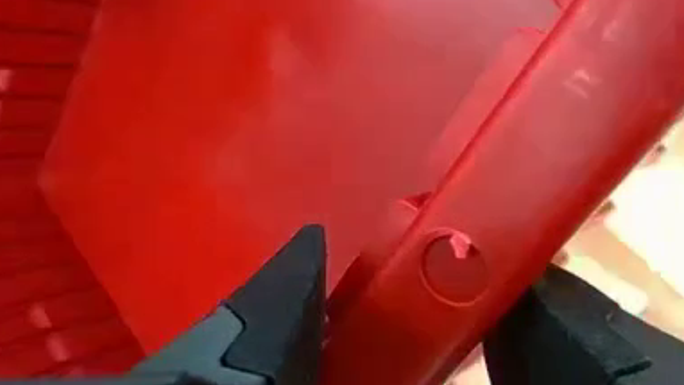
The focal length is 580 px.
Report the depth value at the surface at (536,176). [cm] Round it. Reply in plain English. The distance between the lens and the surface at (536,176) is 8 centimetres.
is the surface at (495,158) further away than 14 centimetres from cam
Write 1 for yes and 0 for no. 0
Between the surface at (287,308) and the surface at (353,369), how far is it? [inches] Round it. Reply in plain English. In the real scene, the surface at (353,369) and the surface at (287,308) are separated by 1 inch, point to point.
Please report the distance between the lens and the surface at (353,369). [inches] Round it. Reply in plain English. Looking through the camera, the surface at (353,369) is about 4 inches away.
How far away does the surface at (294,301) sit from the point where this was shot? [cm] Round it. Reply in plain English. In camera coordinates, the surface at (294,301) has a depth of 8 centimetres.
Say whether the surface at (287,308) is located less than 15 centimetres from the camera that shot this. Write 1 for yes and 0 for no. 1
